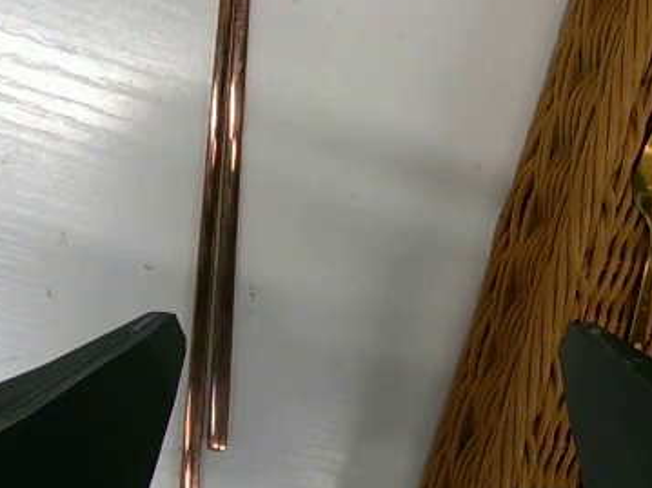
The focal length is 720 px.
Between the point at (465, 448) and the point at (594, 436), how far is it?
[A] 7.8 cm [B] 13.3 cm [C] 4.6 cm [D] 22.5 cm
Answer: [B]
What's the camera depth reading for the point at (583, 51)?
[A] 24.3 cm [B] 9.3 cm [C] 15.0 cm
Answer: [A]
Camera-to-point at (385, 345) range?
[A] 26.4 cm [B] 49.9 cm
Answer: [A]
